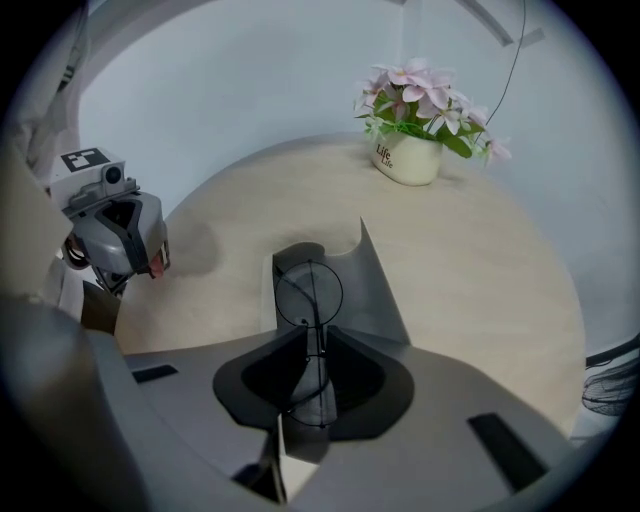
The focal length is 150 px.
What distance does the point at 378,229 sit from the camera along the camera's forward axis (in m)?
0.170

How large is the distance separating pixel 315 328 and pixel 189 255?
0.629 feet

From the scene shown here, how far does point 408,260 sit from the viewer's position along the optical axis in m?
0.145

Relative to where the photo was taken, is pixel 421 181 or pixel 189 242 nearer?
pixel 189 242

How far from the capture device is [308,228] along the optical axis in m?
0.178

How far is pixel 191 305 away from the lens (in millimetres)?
132

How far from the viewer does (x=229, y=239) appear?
0.178 metres

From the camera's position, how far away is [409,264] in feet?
0.468

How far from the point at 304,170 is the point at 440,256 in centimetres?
25.6

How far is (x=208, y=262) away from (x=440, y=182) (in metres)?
0.400

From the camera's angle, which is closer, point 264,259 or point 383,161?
point 264,259

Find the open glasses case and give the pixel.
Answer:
(378, 291)

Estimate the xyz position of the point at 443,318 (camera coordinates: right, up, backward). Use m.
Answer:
(0.114, -0.061, -0.110)

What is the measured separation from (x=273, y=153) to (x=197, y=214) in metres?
0.232

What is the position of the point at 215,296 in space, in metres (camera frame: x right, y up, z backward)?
(-0.109, -0.046, -0.137)

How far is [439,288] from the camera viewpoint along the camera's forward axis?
0.126m

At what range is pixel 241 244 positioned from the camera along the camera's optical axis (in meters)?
0.172

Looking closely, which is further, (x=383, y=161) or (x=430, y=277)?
(x=383, y=161)
